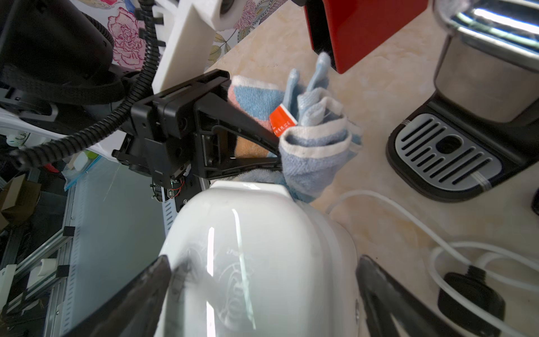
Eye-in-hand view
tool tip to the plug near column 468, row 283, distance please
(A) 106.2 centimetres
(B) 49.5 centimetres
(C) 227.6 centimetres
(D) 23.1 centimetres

D

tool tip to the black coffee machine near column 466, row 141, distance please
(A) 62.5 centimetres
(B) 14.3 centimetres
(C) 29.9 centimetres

C

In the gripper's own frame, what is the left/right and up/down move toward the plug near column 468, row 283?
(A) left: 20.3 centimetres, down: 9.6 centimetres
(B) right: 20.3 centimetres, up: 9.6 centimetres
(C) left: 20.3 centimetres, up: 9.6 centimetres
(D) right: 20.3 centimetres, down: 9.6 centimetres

D

